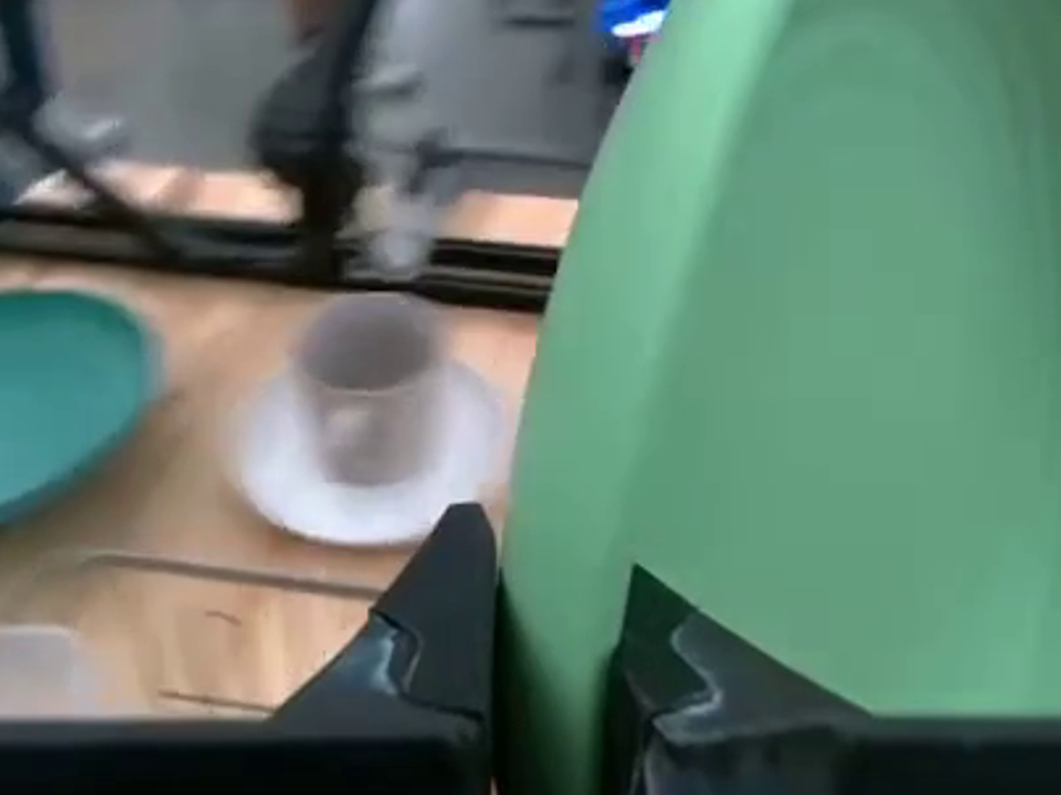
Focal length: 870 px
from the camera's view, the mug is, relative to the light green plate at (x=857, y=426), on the left.
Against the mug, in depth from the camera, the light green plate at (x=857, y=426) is closer.
